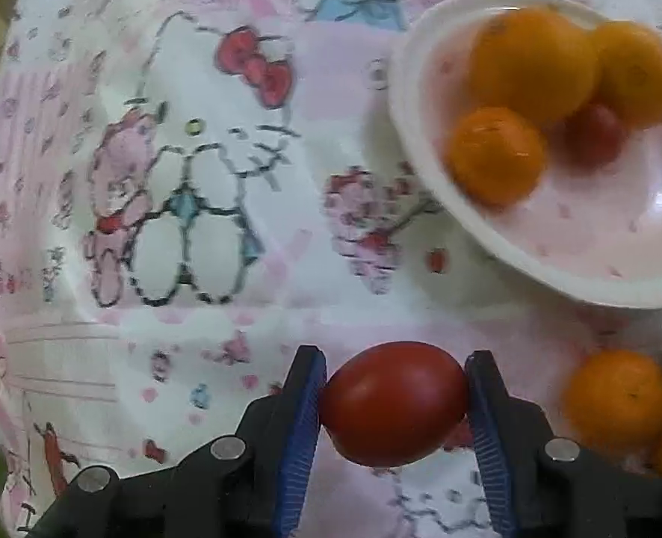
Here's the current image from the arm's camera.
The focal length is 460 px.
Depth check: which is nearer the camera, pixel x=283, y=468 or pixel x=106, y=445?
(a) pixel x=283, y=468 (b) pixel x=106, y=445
(a) pixel x=283, y=468
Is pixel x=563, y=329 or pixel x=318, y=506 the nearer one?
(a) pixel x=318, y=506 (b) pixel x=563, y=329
(a) pixel x=318, y=506
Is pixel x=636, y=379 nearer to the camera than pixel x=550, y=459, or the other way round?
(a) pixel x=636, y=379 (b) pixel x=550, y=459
(b) pixel x=550, y=459
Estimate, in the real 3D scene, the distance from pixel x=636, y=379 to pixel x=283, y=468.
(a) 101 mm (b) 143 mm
(b) 143 mm
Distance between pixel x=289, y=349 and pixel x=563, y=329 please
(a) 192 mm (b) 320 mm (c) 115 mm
(c) 115 mm
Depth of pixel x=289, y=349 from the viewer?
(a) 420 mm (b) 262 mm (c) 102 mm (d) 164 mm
(d) 164 mm
